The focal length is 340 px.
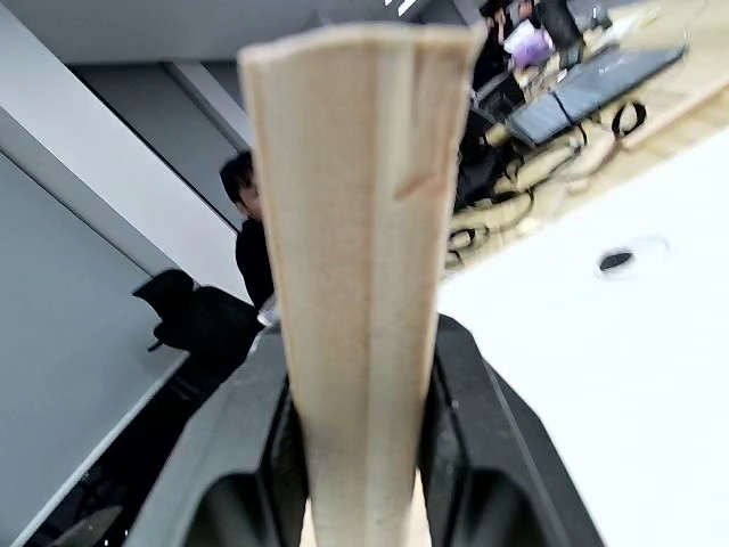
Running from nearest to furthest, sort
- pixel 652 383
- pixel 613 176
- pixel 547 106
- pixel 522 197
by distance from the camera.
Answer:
pixel 652 383 → pixel 613 176 → pixel 522 197 → pixel 547 106

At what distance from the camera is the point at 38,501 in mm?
1076

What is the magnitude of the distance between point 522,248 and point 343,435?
1.241 ft

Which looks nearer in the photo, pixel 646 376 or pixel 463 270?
pixel 646 376

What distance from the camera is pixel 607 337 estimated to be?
243 millimetres

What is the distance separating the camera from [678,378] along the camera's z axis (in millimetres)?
196

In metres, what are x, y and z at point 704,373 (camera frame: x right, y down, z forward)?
(0.188, 0.044, 0.188)

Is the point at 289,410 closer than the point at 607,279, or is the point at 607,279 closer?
the point at 289,410

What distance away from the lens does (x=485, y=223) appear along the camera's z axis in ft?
1.68

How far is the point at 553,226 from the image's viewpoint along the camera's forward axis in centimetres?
38.1

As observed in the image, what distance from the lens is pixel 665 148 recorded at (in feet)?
1.19

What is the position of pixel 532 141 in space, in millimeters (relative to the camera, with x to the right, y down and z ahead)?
(294, -266, 605)

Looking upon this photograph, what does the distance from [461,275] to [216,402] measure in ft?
1.34

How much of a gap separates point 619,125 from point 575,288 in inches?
11.88

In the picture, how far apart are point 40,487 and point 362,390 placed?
159.4 centimetres

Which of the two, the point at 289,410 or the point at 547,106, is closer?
the point at 289,410

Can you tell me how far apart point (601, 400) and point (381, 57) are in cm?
24.6

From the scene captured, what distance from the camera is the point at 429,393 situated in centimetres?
6.5

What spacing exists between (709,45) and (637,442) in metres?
0.60

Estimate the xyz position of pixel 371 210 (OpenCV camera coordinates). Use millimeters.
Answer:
(1, -12, 50)

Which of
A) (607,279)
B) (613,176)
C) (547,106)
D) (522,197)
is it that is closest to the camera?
(607,279)

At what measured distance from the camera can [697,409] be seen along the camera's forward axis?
7.03 inches

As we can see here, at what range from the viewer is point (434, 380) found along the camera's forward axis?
0.07m
